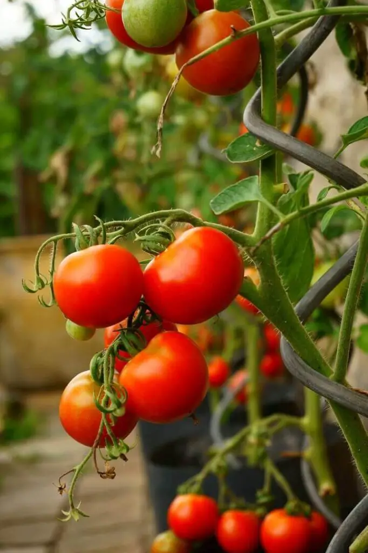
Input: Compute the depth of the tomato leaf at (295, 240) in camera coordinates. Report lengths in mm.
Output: 788mm
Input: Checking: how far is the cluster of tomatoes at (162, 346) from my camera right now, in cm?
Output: 67cm
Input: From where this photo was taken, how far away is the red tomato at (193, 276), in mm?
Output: 649mm
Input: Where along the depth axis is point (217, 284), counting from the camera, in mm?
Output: 652mm
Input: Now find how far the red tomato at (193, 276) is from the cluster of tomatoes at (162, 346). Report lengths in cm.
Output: 6cm
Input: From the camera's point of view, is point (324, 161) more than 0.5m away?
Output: Yes
